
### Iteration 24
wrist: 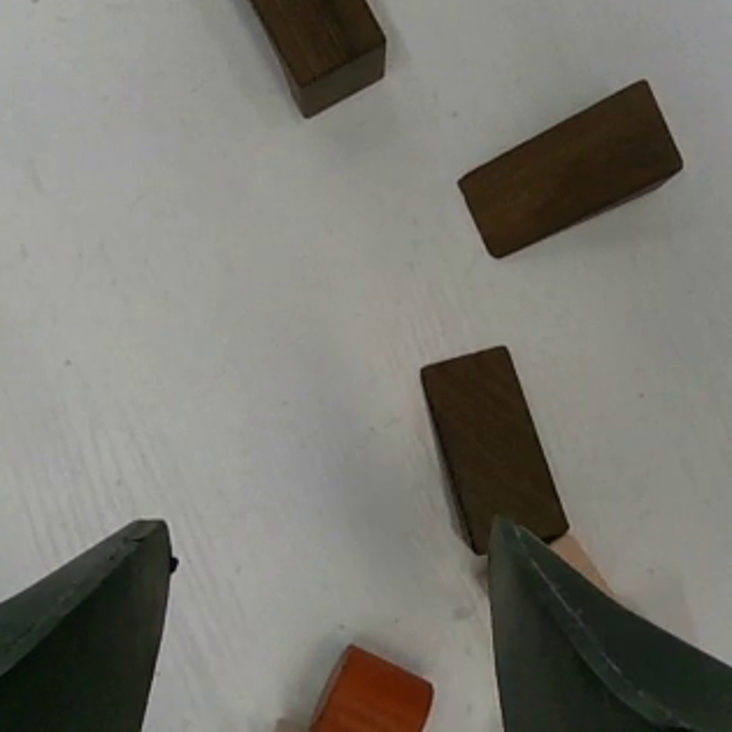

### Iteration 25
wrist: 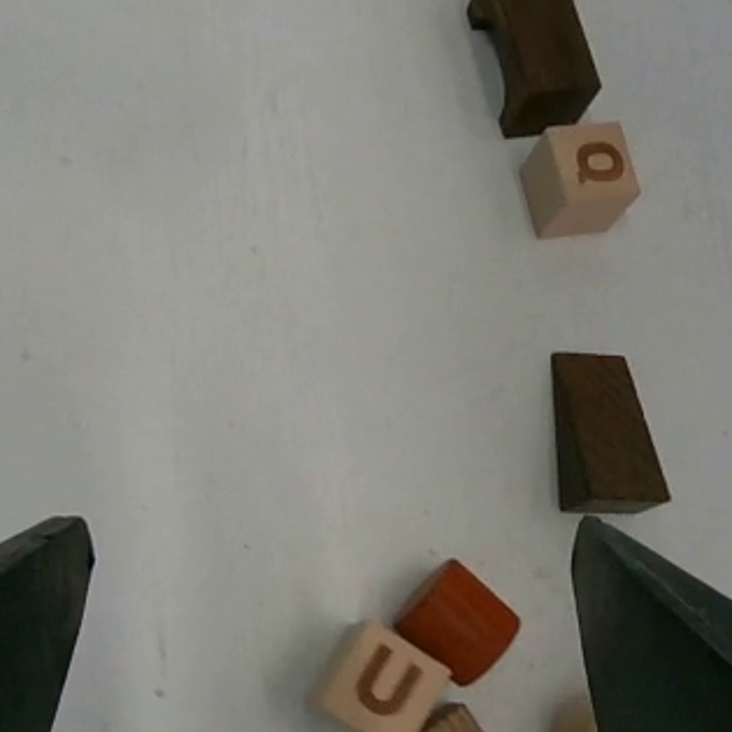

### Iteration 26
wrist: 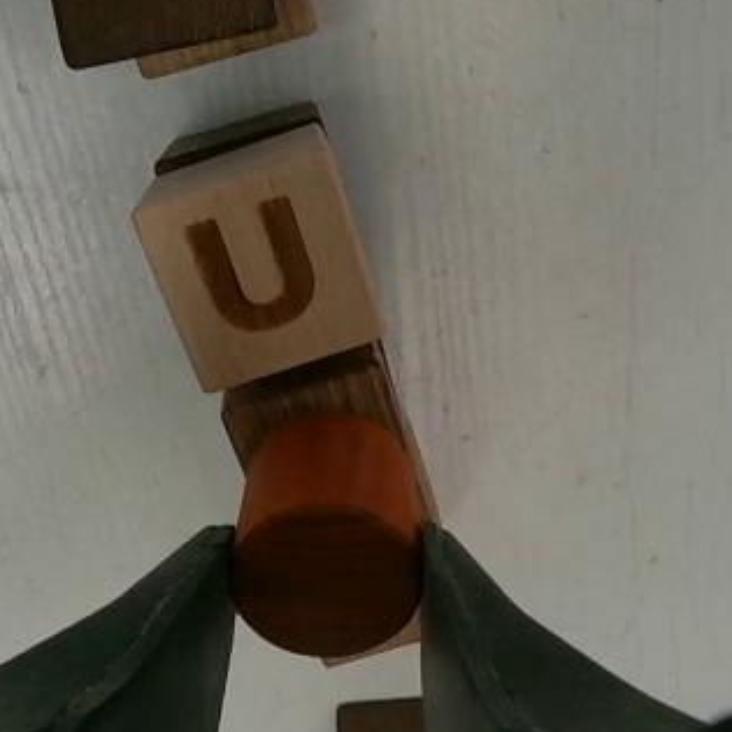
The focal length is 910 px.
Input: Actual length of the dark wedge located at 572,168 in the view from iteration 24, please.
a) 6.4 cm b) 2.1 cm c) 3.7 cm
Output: a)
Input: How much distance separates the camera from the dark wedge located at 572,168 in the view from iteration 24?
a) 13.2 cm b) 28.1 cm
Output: b)
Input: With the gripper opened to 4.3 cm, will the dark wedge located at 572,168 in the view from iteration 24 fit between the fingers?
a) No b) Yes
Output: b)
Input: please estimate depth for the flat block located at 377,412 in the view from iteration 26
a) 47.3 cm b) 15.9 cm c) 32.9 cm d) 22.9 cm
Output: b)
